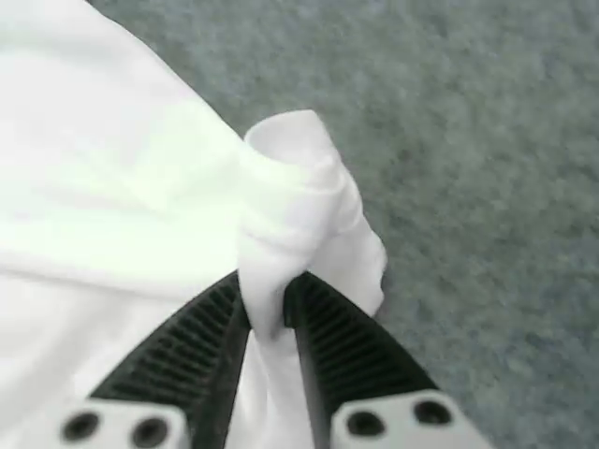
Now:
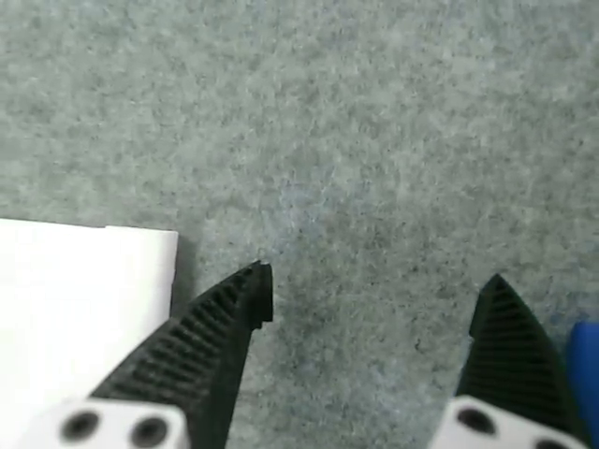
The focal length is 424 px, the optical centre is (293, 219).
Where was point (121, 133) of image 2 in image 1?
[511, 73]
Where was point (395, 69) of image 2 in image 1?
out of view
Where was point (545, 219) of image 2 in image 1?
out of view
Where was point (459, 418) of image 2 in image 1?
on the gripper
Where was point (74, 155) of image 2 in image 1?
[461, 80]
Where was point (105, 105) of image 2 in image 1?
[506, 42]
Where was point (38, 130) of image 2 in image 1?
[437, 46]
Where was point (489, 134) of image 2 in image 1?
out of view
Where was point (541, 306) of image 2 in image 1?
out of view
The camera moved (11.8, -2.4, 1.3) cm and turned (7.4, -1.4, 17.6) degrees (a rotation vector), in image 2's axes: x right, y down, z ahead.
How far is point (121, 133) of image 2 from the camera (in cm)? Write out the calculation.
Match in image 1: (511, 73)
Lens distortion: small
Without the rotation = (511, 73) rotated by (-7.4, 1.4, -17.6) degrees = (469, 72)
Parallax in x = 469 − 121 = 348 px
Pixels from centre = 469 − 293 = 176 px
Depth = (focal length × move right − pixels from centre × move ahead) ÷ parallax = (424 × 11.8 − 176 × 1.3) ÷ 348 = (5003.2 − 228.8) ÷ 348 = 4774.4 ÷ 348 = 13.7 cm
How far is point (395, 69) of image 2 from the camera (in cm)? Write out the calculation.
Match in image 1: out of view, so can't triangulate
Depth by eye ≈ 13.3 cm
